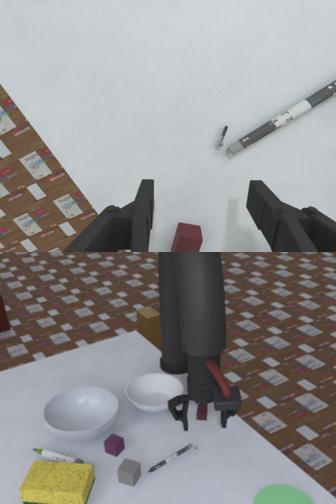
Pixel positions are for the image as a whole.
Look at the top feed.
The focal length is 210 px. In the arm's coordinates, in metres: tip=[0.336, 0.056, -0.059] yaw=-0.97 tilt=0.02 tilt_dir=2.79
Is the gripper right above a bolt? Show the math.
Bolt: at (222, 137)
Spot straight below the gripper: (194, 166)
Gap right in the image ~ 0.020 m
Gap up in the image ~ 0.030 m
Image right, in the arm's axes = (cos(yaw), sin(yaw)) = (cos(-0.97), sin(-0.97)) = (0.565, -0.825)
Image up, in the arm's axes = (-sin(yaw), cos(yaw)) = (0.825, 0.565)
Move = gap right * image right + gap up * image up = 0.020 * (0.565, -0.825) + 0.030 * (0.825, 0.565) = (0.036, 0.000) m
Target = tip + move = (0.336, 0.056) + (0.036, 0.000) = (0.372, 0.056) m
Distance to move = sqrt(0.036**2 + 0.000**2) = 0.036 m
Lined up (within 0.02 m)? 0.036 >= 0.02, so no
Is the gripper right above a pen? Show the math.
Pen: at (283, 118)
Spot straight below the gripper: (194, 166)
Gap right in the image ~ 0.065 m
Gap up in the image ~ 0.049 m
Image right, in the arm's axes = (cos(yaw), sin(yaw)) = (cos(-0.97), sin(-0.97)) = (0.565, -0.825)
Image up, in the arm's axes = (-sin(yaw), cos(yaw)) = (0.825, 0.565)
Move = gap right * image right + gap up * image up = 0.065 * (0.565, -0.825) + 0.049 * (0.825, 0.565) = (0.077, -0.026) m
Target = tip + move = (0.336, 0.056) + (0.077, -0.026) = (0.413, 0.030) m
Distance to move = sqrt(0.077**2 + (-0.026)**2) = 0.081 m
Lined up (within 0.02 m)? 0.081 >= 0.02, so no
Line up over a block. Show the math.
Block: at (187, 238)
Spot straight below the gripper: (194, 166)
Gap right in the image ~ -0.005 m
Gap up in the image ~ -0.064 m
Image right, in the arm's axes = (cos(yaw), sin(yaw)) = (cos(-0.97), sin(-0.97)) = (0.565, -0.825)
Image up, in the arm's axes = (-sin(yaw), cos(yaw)) = (0.825, 0.565)
Move = gap right * image right + gap up * image up = -0.005 * (0.565, -0.825) + (-0.064) * (0.825, 0.565) = (-0.056, -0.032) m
Target = tip + move = (0.336, 0.056) + (-0.056, -0.032) = (0.280, 0.024) m
Distance to move = sqrt((-0.056)**2 + (-0.032)**2) = 0.064 m
Lined up before moving (within 0.02 m)? 0.064 >= 0.02, so no
